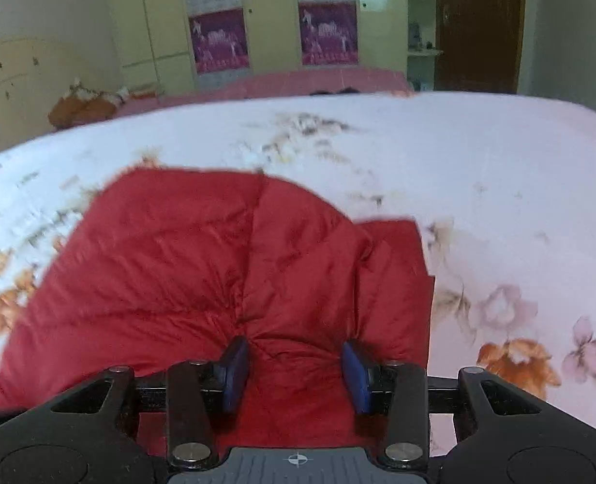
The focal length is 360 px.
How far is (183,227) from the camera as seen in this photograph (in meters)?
0.165

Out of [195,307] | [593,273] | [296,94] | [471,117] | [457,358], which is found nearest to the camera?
[195,307]

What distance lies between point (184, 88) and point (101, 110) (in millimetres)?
854

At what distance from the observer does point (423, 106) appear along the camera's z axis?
0.576m

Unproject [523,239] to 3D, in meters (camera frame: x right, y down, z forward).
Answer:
(0.203, -0.005, 0.282)

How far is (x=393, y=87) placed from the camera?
1561 mm

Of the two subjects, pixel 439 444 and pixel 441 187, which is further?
pixel 441 187

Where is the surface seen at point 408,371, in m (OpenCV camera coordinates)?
(0.030, 0.035, 0.090)

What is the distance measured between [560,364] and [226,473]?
9.22 inches

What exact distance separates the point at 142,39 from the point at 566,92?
312.9 cm

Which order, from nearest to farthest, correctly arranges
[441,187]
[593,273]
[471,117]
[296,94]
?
[593,273] → [441,187] → [471,117] → [296,94]

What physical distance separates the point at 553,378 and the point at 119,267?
0.845ft

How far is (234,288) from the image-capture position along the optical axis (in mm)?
153

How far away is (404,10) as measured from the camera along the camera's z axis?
202.2cm

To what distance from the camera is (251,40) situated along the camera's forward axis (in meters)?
2.183

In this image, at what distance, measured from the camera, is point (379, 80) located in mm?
1670

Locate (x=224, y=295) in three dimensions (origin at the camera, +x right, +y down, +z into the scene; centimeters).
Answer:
(-3.1, 2.3, 15.0)

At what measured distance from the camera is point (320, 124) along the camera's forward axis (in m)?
0.521

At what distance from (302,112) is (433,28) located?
2.585 metres

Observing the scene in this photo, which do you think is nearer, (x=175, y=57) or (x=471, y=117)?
(x=471, y=117)

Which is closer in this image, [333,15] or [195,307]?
[195,307]

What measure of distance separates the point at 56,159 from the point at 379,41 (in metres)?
2.258

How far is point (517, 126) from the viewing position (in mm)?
505
